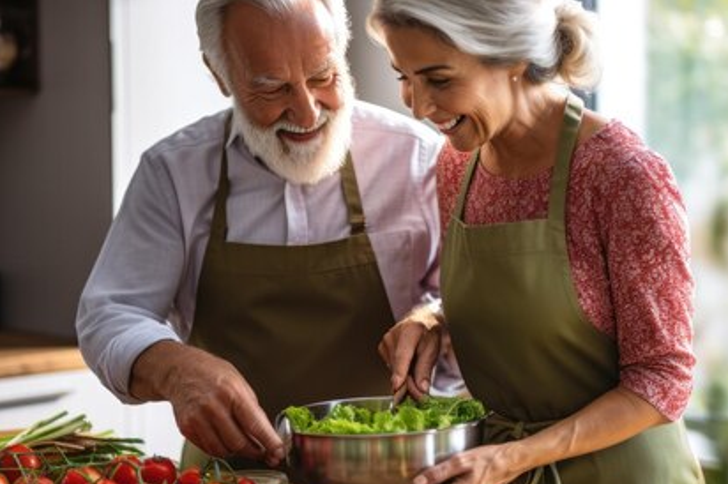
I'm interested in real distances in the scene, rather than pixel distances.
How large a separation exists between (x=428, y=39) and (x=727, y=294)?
2108 mm

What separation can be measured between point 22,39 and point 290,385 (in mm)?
2212

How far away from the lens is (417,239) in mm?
2907

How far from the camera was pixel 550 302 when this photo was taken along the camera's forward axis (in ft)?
8.23

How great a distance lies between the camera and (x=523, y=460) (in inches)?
90.6

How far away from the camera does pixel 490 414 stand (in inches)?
102

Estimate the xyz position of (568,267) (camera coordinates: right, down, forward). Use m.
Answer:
(0.34, 0.04, 2.50)

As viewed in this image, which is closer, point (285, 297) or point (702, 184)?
point (285, 297)

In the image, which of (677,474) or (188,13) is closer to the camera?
(677,474)

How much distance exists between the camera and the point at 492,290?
2576 mm

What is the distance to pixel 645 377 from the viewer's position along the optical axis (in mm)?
2375

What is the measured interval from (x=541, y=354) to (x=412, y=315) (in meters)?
0.32

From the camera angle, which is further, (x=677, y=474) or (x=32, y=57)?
(x=32, y=57)

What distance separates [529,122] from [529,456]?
0.60m

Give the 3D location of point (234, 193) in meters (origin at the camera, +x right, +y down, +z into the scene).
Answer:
(-0.25, -0.09, 2.91)

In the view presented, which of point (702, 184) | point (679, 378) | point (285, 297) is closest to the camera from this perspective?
point (679, 378)

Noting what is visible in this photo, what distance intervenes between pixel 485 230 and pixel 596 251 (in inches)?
8.3

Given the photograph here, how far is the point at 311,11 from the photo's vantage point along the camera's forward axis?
2.67 meters

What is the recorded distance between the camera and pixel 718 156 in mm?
4313

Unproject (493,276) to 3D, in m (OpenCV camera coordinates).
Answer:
(0.22, 0.06, 2.57)

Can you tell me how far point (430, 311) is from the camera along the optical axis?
9.11 ft

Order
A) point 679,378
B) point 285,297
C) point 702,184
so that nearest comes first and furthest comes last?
point 679,378 → point 285,297 → point 702,184

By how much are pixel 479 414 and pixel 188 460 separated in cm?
76
